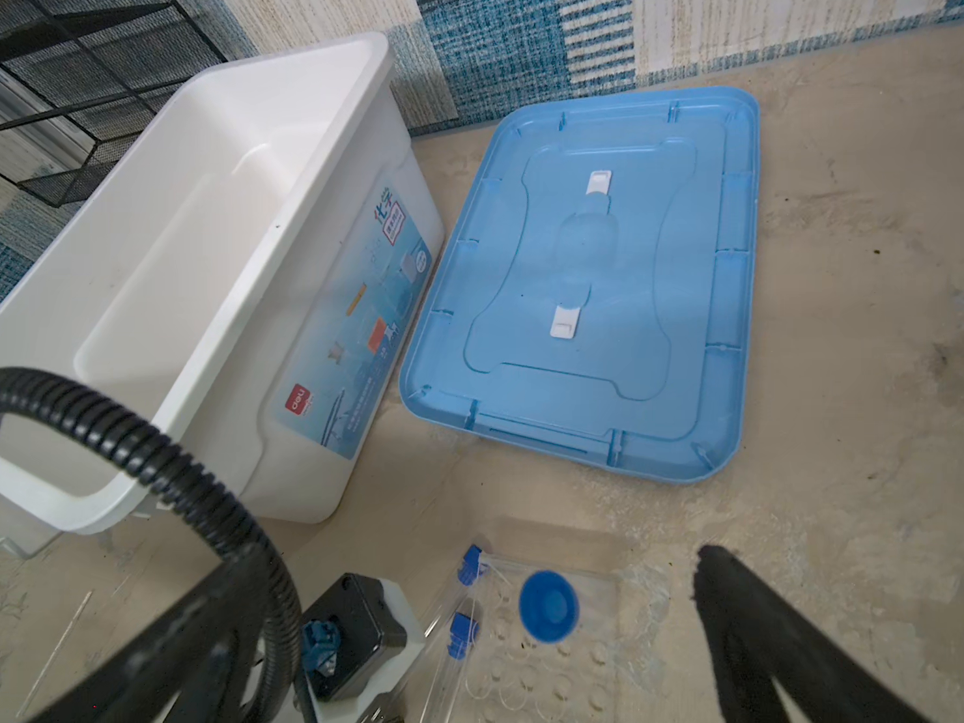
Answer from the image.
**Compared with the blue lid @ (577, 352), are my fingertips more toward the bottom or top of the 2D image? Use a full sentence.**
The fingertips are nearer the bottom of the 2D image than the blue lid @ (577, 352).

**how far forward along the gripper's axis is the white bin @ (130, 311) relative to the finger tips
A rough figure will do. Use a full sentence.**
The fingertips would come level with the white bin after a forward move of 272 mm.

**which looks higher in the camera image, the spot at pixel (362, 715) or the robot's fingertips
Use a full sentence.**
The robot's fingertips are higher in the camera image.

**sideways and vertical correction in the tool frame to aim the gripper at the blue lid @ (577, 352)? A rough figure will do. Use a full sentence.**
The gripper should go 75 mm to the right and 77 mm down.

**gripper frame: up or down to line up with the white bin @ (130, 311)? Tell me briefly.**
It's down.

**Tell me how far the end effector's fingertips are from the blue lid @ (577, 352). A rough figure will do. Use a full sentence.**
The distance from the fingertips to the blue lid @ (577, 352) is 249 mm.

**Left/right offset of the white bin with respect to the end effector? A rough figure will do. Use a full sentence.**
The horizontal offset in the image from the tool tip to the white bin is 286 mm to the left.

